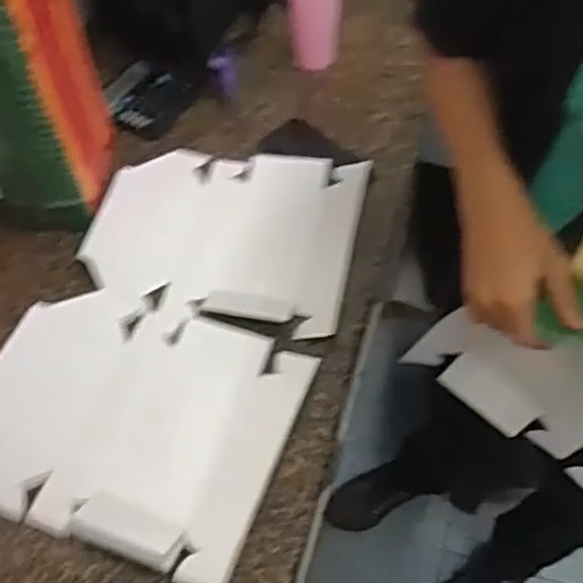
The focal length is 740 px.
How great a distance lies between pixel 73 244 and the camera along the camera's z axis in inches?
37.64

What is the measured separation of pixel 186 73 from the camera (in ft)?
3.618

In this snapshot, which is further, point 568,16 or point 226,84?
point 226,84

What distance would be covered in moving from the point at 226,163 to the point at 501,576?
97.6 cm

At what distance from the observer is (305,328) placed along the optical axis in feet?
2.905

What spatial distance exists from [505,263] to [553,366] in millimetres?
200

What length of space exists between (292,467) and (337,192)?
39.1 centimetres

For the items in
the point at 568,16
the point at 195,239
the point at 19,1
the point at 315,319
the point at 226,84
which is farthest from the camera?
the point at 226,84

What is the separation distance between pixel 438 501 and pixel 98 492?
0.950 m

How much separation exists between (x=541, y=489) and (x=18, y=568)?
106.0 centimetres

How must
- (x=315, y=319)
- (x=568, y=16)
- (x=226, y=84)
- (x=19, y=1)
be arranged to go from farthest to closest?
1. (x=226, y=84)
2. (x=315, y=319)
3. (x=19, y=1)
4. (x=568, y=16)

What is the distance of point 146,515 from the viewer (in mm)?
736

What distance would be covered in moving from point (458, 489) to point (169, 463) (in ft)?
2.976

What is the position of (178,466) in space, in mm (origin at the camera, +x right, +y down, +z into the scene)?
(-123, 190, 771)

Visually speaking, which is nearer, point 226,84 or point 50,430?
point 50,430

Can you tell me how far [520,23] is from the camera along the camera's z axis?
2.193 feet

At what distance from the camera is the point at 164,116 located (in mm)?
1101

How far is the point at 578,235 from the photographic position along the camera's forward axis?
2.216 ft

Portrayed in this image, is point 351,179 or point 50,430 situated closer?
point 50,430

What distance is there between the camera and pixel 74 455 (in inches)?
30.44

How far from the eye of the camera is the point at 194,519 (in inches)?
28.83

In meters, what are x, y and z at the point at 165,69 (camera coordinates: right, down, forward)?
(-0.190, -0.325, 1.112)

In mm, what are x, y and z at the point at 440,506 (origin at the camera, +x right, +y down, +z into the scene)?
(305, 450, 1521)
